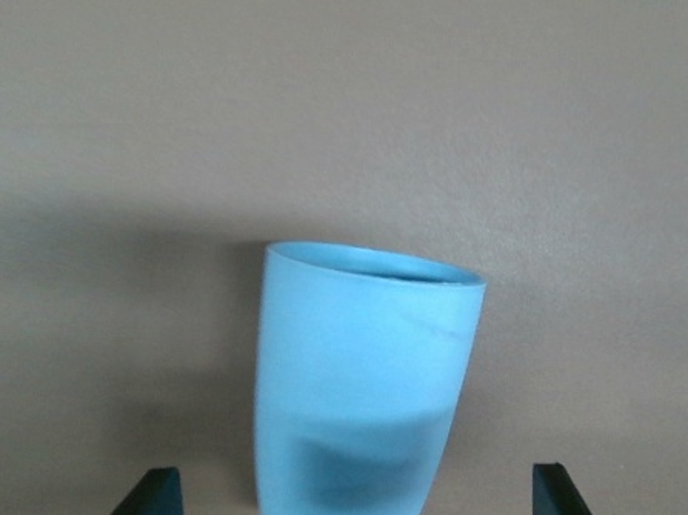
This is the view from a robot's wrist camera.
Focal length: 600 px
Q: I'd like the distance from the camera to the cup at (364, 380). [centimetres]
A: 17.5 cm.
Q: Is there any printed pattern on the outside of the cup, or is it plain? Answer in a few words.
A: Plain, with no printed pattern
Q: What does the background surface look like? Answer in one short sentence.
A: It is a plain, smooth grey surface with soft shadows on it.
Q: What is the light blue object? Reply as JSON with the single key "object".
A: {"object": "cup"}
